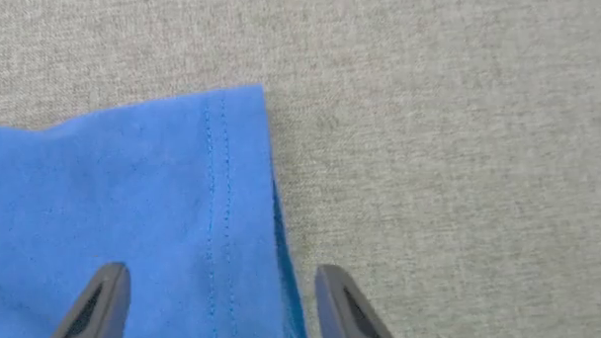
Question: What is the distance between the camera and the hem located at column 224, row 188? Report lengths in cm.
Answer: 13.7 centimeters

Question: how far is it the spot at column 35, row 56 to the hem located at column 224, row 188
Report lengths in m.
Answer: 0.087 meters

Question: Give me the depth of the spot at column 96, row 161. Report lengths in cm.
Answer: 14.1 centimeters

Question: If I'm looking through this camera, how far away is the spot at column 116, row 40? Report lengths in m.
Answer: 0.165 meters

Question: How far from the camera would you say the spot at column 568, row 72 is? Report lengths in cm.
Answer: 17.2 centimeters

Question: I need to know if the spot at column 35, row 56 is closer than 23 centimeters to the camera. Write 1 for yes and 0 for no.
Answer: 1

